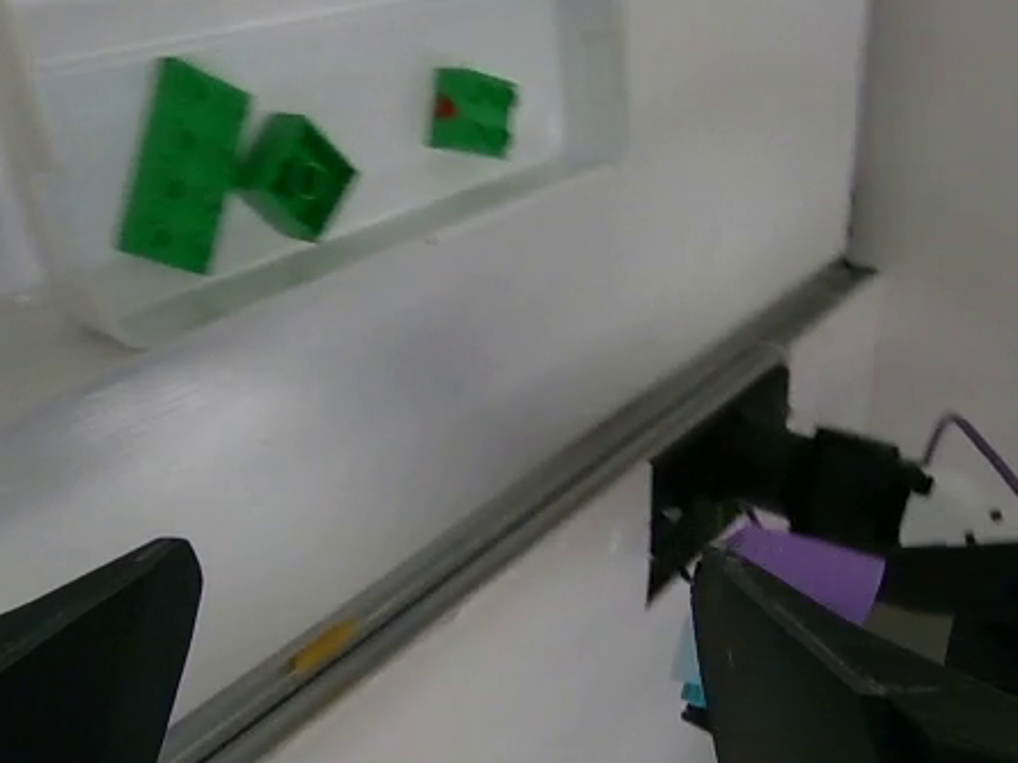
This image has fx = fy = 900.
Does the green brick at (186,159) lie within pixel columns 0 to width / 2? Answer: Yes
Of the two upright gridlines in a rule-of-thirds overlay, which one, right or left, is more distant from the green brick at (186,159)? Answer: Right
